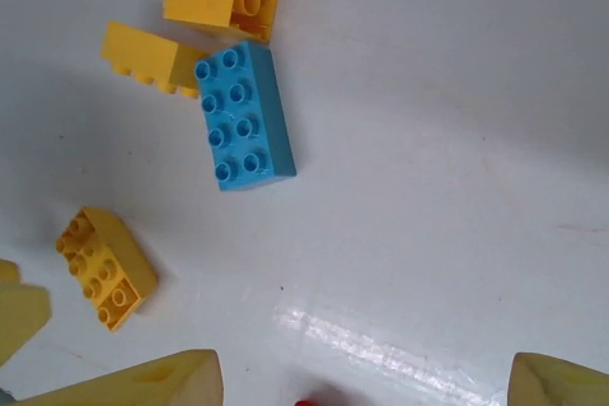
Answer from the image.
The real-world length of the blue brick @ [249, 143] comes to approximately 63 mm.
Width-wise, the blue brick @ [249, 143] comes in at 36 mm.
